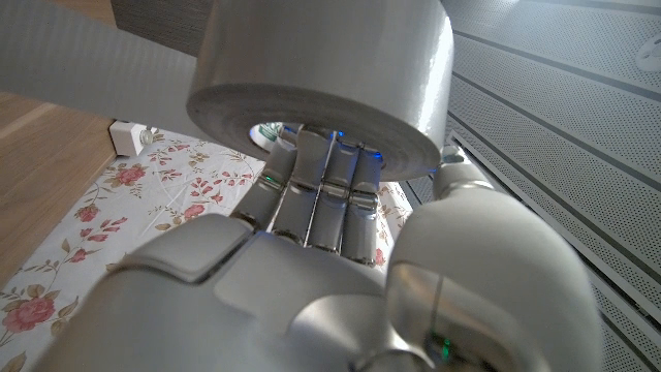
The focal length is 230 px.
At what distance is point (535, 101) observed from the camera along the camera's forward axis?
3.477ft

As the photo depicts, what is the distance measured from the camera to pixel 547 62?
1001 millimetres

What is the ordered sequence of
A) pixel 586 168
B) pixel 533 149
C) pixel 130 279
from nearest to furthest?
pixel 130 279
pixel 586 168
pixel 533 149

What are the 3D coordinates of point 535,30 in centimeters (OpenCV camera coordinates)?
(91.9, -69.2, 105.0)

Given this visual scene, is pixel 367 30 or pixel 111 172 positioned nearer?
pixel 367 30

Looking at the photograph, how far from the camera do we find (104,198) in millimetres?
493

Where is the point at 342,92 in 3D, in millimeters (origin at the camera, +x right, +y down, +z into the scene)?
(2, -28, 69)

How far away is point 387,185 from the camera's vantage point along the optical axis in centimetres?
77.6

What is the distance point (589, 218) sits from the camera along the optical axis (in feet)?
2.818

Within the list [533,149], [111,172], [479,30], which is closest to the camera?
[111,172]

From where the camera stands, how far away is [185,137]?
0.721 metres

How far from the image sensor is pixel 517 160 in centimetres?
114.9

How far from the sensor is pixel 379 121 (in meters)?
0.078

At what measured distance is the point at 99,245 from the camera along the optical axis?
16.56 inches

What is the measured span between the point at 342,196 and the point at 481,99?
64.45 inches

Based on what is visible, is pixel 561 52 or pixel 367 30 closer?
pixel 367 30

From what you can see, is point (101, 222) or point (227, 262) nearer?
point (227, 262)

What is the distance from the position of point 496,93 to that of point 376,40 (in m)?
1.566

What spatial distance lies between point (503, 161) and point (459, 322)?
4.889ft

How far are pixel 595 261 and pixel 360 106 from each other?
124.9cm

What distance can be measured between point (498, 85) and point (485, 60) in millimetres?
190

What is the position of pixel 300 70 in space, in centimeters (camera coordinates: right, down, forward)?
(-1.0, -3.4, 6.9)

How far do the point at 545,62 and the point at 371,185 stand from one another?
1381 mm
